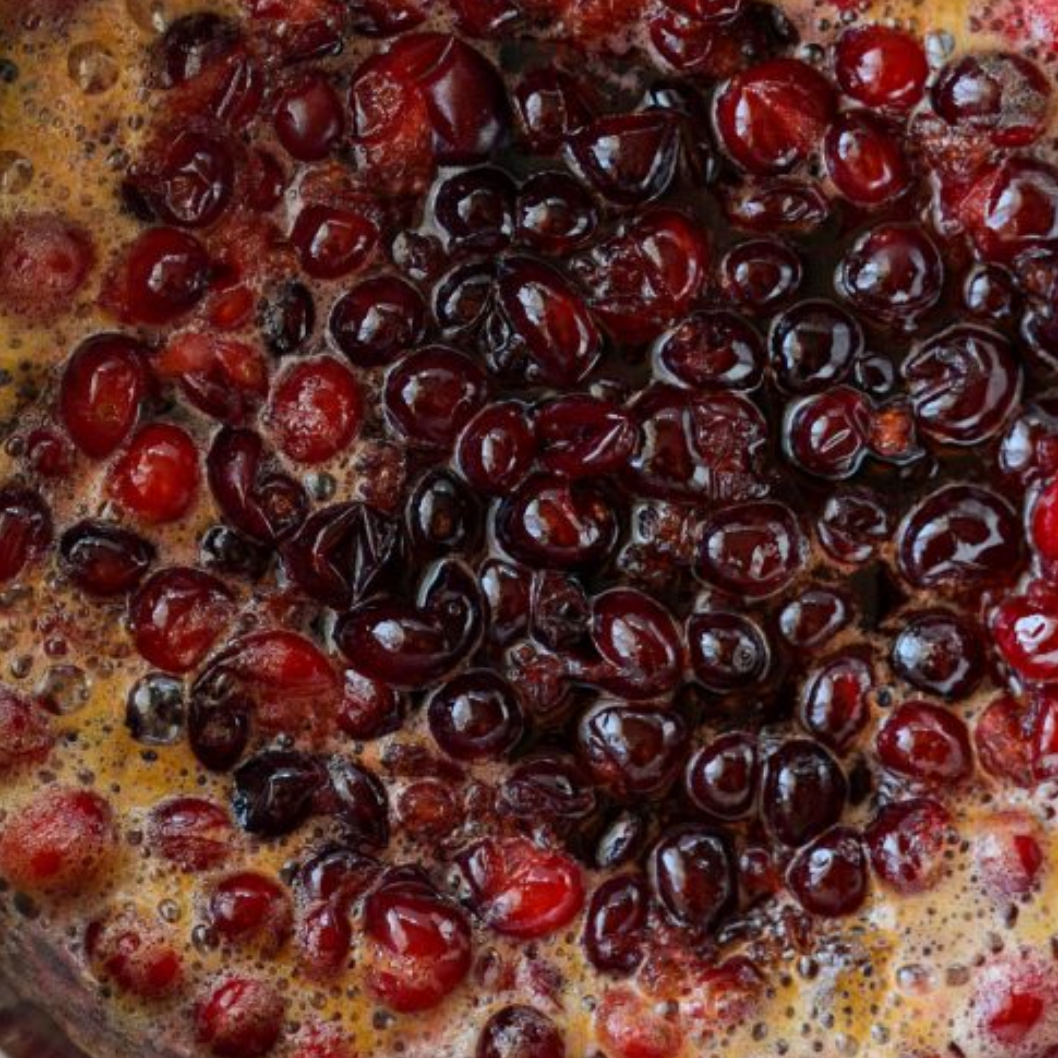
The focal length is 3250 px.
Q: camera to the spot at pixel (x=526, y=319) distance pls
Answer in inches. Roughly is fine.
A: 17 in
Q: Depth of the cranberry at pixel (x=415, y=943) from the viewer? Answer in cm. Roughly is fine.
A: 43 cm
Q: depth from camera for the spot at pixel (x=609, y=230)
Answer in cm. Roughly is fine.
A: 43 cm
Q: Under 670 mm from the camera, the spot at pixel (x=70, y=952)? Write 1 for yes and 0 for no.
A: 1
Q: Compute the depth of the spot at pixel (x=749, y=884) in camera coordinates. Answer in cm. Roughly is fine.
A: 43 cm
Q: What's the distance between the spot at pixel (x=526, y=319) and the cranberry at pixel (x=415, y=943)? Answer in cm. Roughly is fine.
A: 8 cm
